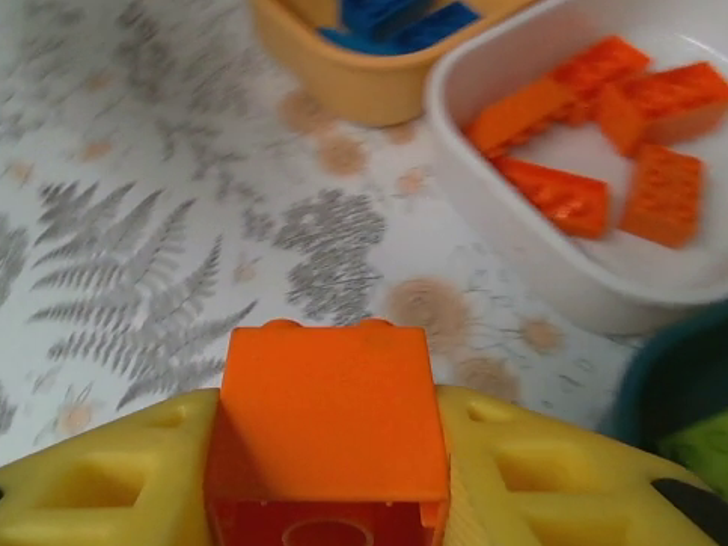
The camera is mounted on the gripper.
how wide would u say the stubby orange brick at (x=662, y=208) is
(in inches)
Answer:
About 1.3 in across.
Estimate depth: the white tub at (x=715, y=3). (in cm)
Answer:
35.7 cm, roughly.
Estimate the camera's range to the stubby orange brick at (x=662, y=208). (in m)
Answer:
0.292 m from the camera.
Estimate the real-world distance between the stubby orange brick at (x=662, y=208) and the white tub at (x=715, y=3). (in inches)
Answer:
Close to 6.2 in.
